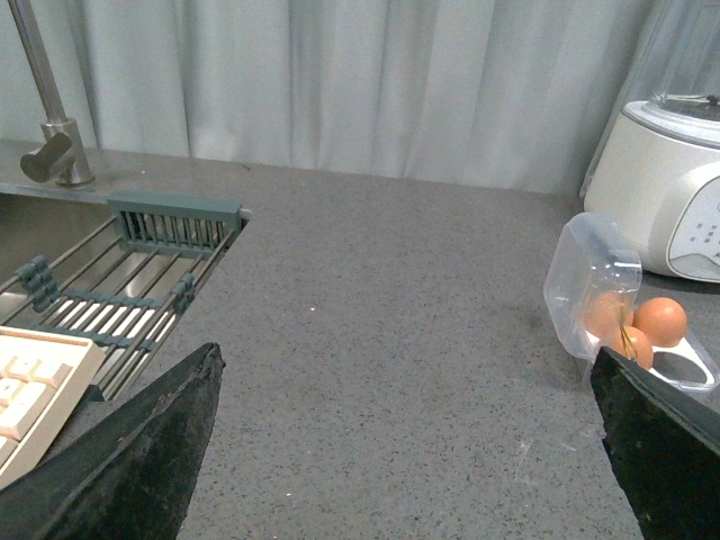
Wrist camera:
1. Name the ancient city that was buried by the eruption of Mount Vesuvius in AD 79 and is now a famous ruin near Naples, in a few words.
Pompeii (Herculaneum was buried too)
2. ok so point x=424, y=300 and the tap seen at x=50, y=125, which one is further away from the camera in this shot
the tap seen at x=50, y=125
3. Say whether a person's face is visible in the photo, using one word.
No
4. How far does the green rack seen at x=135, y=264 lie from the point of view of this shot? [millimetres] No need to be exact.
625 mm
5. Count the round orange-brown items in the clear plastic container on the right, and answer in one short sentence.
There are three of them.
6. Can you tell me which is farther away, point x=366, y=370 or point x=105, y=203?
point x=105, y=203
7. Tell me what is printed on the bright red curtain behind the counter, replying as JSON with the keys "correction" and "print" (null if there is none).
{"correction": "The curtain behind the counter is white, not bright red.", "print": null}
